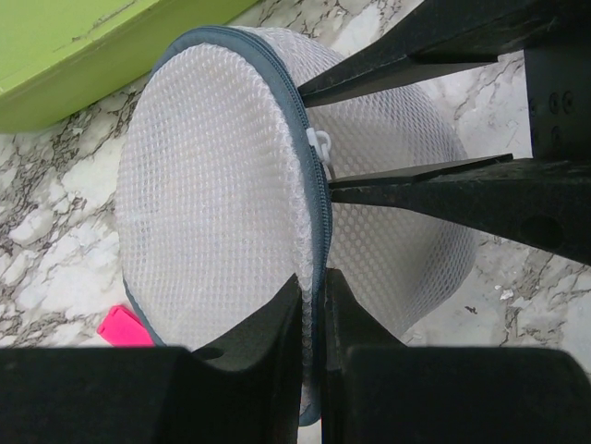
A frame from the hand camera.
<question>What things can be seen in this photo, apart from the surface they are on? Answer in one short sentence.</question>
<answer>There is a white mesh bag with a grey zipper, a green object, a bright pink object and black gripper parts.</answer>
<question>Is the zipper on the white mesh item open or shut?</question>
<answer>Zipped shut</answer>
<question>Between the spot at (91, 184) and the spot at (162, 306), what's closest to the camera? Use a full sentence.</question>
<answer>Of the spot at (91, 184) and the spot at (162, 306), the shallower in depth is the spot at (162, 306).</answer>
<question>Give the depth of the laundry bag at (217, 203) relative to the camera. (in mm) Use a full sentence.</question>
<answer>Relative to the camera, the laundry bag at (217, 203) sits at a depth of 167mm.</answer>
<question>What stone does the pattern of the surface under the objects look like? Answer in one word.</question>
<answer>Marble</answer>
